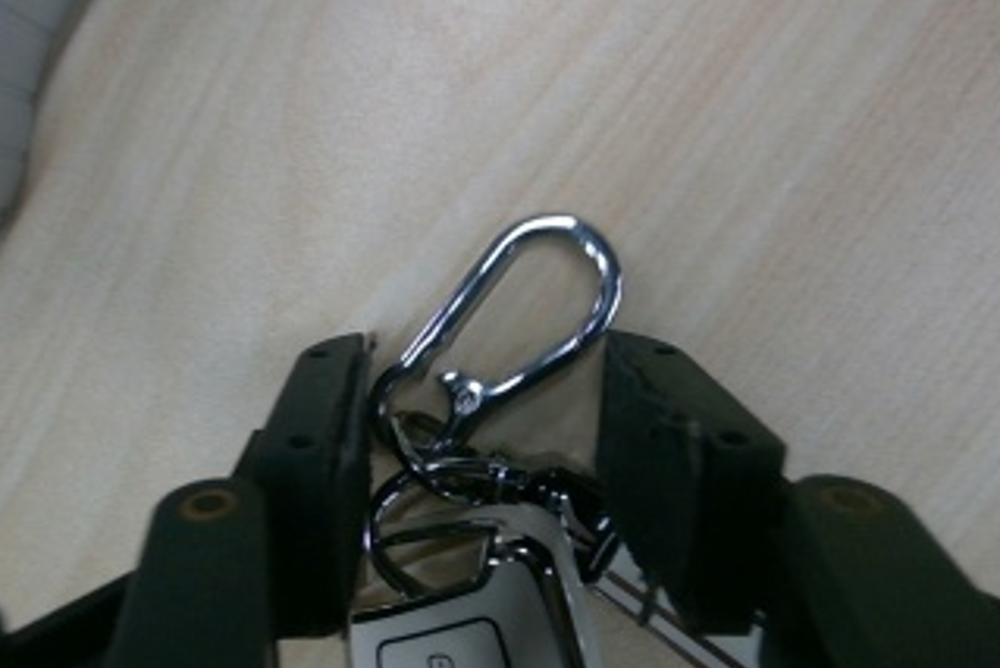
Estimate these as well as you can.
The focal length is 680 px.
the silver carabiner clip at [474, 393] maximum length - 4.6 centimetres
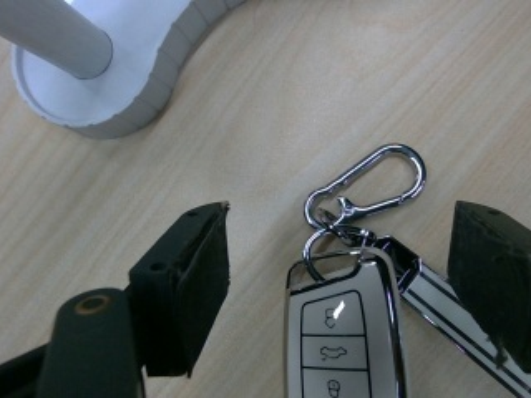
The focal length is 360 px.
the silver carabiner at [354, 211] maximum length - 4.8 centimetres
